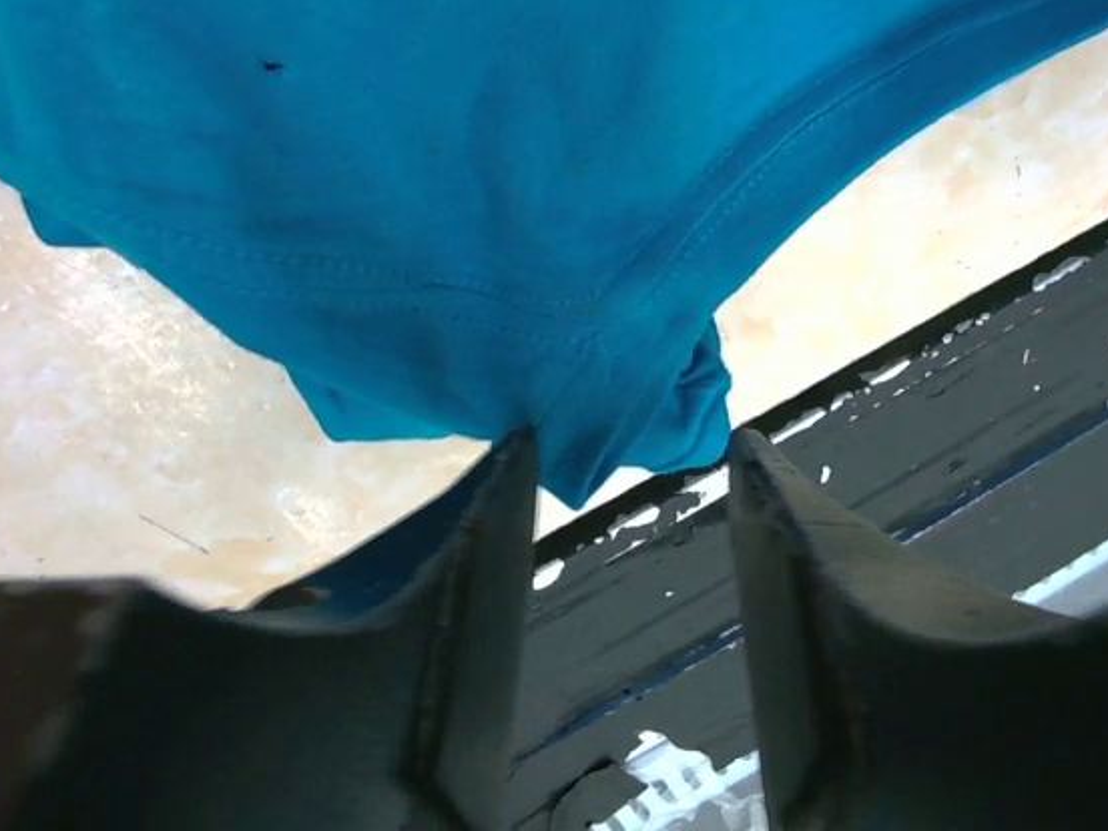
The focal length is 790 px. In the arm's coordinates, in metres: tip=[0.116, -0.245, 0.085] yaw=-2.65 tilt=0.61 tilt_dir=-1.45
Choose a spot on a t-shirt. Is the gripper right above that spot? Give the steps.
T-shirt: at (462, 133)
Going straight down, the gripper lands at: (623, 429)
Offset right in the image ≈ -0.027 m
Offset up in the image ≈ 0.058 m
Image right, in the arm's axes = (cos(yaw), sin(yaw)) = (cos(-2.65), sin(-2.65)) = (-0.882, -0.472)
Image up, in the arm's axes = (-sin(yaw), cos(yaw)) = (0.472, -0.882)
Move = offset right × image right + offset up × image up = -0.027 × (-0.882, -0.472) + 0.058 × (0.472, -0.882) = (0.051, -0.038) m
New position = tip + move = (0.116, -0.245) + (0.051, -0.038) = (0.167, -0.283) m
Length of the move = √(0.051² + (-0.038)²) = 0.064 m
Lined up (within 0.02 m)? 0.064 ≥ 0.02, so no
